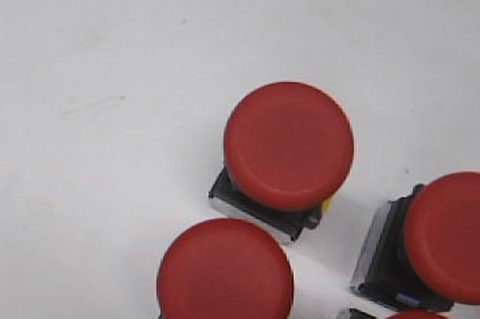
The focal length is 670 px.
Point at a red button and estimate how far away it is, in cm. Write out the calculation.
Pixel: (288, 141)
Edge pixels: (225, 146), (353, 146)
Apparent size = 353 − 225 = 128 px
True size ≈ 3.7 cm
Distance = focal length × true size ÷ apparent size = 670 × 3.7 ÷ 128 = 19.4 cm
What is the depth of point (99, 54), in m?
0.27
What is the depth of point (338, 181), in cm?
19.5
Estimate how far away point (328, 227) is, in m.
0.27
